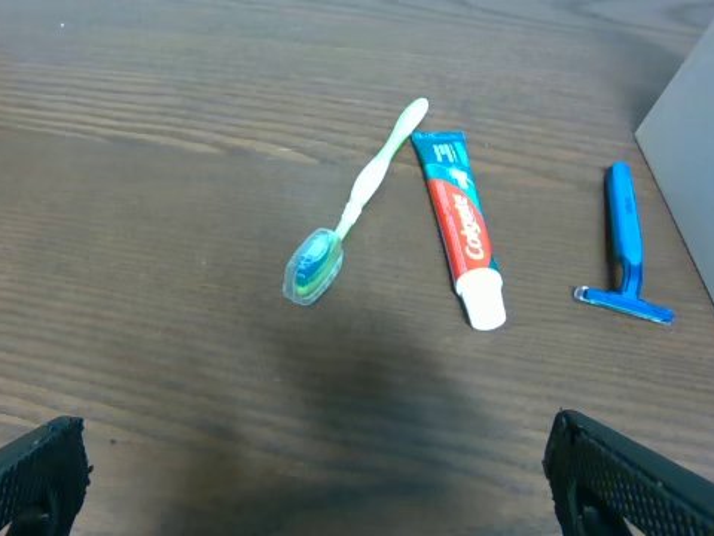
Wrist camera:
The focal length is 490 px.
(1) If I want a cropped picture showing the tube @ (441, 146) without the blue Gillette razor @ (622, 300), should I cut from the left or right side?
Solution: right
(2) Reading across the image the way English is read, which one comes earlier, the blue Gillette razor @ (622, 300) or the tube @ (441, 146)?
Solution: the tube
